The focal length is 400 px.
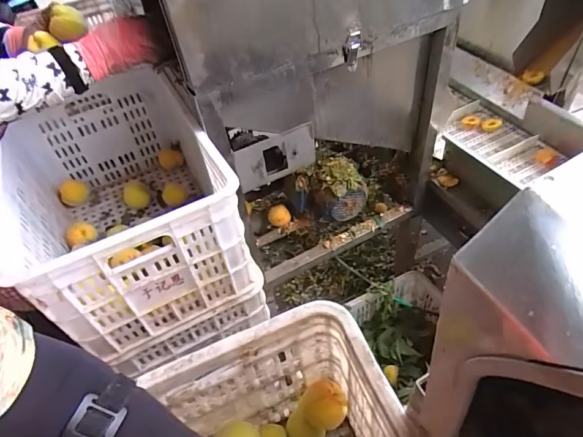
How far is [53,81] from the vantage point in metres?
0.62

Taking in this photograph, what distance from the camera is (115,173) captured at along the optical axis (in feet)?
3.49

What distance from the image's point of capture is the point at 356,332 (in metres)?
0.45

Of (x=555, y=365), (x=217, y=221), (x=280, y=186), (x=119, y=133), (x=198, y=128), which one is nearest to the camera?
(x=555, y=365)

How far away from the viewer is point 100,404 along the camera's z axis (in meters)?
0.33

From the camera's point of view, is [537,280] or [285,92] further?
[285,92]

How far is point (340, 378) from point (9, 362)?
42.3cm

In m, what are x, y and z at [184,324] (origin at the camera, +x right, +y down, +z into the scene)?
(-0.212, 0.211, 0.796)

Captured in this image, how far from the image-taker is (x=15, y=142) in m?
0.87

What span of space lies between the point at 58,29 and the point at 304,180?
0.69 metres

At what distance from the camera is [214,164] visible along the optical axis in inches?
27.36

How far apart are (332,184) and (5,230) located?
0.79m

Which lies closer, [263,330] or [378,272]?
[263,330]

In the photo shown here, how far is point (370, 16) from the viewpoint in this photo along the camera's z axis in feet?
2.60

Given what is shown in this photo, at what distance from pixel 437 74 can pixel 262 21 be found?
0.54 meters

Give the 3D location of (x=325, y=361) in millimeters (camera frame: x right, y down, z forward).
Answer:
(48, 201, 557)

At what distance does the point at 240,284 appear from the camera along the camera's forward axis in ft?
2.66

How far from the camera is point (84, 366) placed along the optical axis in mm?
353

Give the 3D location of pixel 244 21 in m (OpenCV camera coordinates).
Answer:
(-0.075, -0.320, 0.648)

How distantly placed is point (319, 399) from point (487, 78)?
1432mm

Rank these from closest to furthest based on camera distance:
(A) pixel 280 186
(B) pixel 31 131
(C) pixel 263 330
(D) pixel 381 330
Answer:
1. (C) pixel 263 330
2. (B) pixel 31 131
3. (A) pixel 280 186
4. (D) pixel 381 330

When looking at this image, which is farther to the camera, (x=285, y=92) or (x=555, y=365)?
(x=285, y=92)

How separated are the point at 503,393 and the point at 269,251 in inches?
61.94
